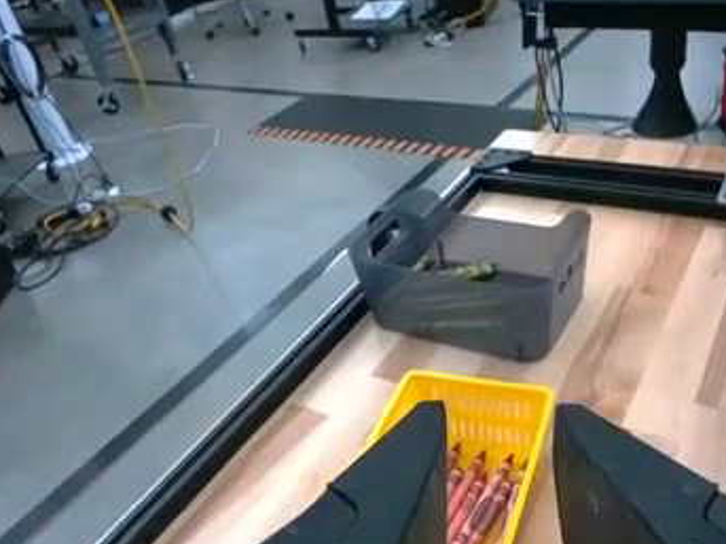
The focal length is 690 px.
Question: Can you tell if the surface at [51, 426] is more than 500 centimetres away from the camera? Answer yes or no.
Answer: no

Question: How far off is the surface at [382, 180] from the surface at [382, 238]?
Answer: 220.7 centimetres

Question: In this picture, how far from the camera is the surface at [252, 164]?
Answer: 326.3 centimetres

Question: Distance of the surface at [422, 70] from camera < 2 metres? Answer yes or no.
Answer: no

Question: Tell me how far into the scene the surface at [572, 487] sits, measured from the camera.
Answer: 9.0 centimetres

